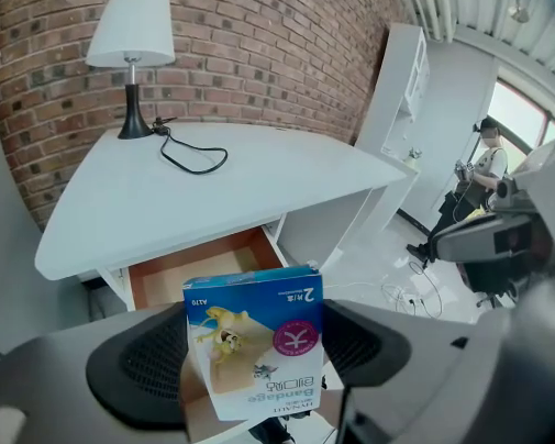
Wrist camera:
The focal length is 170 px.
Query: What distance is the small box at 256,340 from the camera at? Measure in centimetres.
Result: 8.0 cm
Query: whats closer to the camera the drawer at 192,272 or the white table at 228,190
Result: the white table
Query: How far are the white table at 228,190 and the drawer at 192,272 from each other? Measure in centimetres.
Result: 24.4 cm
